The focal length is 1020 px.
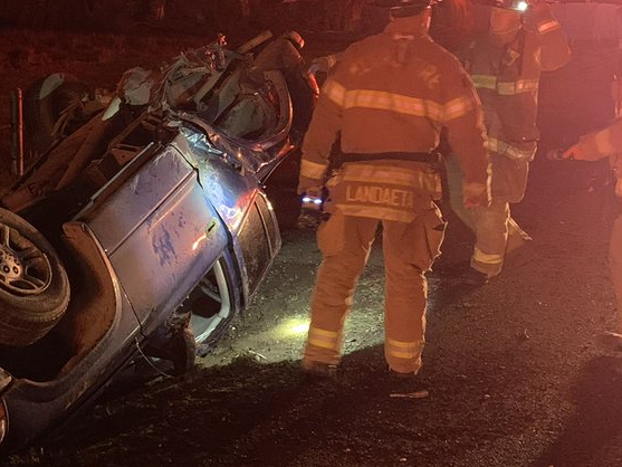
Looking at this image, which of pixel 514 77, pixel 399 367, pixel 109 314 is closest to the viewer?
pixel 109 314

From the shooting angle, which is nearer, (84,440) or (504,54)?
(84,440)

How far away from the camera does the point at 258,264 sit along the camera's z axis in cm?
517

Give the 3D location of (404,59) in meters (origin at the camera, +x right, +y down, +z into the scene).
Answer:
(0.44, -0.82, 4.80)

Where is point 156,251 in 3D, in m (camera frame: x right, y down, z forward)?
(-0.67, 0.08, 4.44)

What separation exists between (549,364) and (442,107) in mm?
1407

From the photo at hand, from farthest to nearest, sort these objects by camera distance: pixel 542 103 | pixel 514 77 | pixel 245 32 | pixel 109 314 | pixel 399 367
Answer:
pixel 245 32
pixel 542 103
pixel 514 77
pixel 399 367
pixel 109 314

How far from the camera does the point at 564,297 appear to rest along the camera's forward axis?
6354mm

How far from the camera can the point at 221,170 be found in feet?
16.3

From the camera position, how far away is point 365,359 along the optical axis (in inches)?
205

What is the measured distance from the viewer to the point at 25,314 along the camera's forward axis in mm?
3743

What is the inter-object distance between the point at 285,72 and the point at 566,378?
83.8 inches

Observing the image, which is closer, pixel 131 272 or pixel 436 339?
pixel 131 272

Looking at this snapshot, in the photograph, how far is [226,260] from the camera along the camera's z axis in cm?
493

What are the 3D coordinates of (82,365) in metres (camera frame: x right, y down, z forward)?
(-0.92, 0.53, 4.06)

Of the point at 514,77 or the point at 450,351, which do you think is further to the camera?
the point at 514,77

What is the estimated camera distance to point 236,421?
14.5 ft

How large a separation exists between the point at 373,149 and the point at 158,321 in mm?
1310

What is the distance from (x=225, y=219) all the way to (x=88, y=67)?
21946 mm

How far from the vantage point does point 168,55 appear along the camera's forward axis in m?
30.4

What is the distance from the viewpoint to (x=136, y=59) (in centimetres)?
2872

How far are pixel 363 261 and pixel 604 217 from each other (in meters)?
4.26

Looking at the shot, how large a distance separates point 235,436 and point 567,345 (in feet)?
6.74
